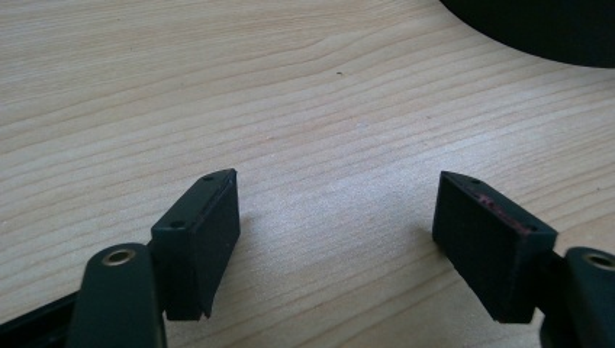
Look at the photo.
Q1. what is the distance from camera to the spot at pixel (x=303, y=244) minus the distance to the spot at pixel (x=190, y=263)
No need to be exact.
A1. Roughly 42 mm

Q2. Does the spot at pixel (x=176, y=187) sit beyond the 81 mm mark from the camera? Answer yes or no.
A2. Yes

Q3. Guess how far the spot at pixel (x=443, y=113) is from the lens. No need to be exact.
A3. Roughly 136 mm

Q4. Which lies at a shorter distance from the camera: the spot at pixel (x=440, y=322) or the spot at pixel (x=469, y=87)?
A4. The spot at pixel (x=440, y=322)

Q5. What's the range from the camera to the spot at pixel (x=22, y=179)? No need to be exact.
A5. Roughly 116 mm

